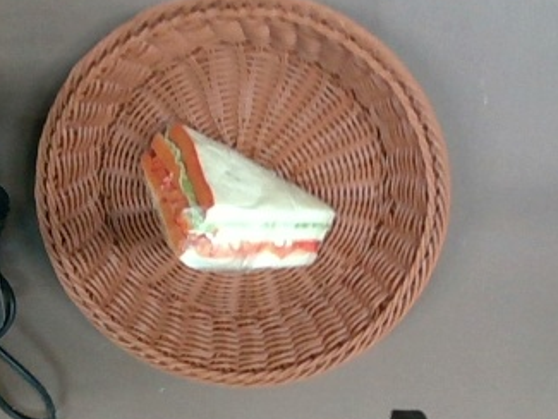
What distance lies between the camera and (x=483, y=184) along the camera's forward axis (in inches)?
20.87

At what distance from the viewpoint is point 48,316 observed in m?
0.559

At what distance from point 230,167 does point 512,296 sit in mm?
274

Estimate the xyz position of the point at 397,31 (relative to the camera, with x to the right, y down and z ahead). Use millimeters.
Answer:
(86, -131, 492)

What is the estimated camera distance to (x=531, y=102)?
1.676 ft

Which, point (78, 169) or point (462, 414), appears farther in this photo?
point (462, 414)

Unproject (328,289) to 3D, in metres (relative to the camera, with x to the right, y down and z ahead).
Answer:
(0.039, 0.064, 0.538)

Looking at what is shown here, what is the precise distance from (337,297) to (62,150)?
23.9cm

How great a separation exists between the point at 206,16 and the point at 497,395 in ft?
1.335

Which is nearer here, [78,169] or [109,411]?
[78,169]

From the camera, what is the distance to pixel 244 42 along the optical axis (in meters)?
0.479

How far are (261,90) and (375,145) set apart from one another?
95 mm

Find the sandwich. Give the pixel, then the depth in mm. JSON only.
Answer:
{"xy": [236, 206], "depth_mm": 404}

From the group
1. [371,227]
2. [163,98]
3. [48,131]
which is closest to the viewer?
[48,131]

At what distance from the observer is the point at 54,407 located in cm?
57.8

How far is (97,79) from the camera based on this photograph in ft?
1.470

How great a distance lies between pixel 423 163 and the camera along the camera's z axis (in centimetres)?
47.0

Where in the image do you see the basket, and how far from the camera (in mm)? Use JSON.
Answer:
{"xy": [382, 129], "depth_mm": 495}

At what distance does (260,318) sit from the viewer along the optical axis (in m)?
0.546
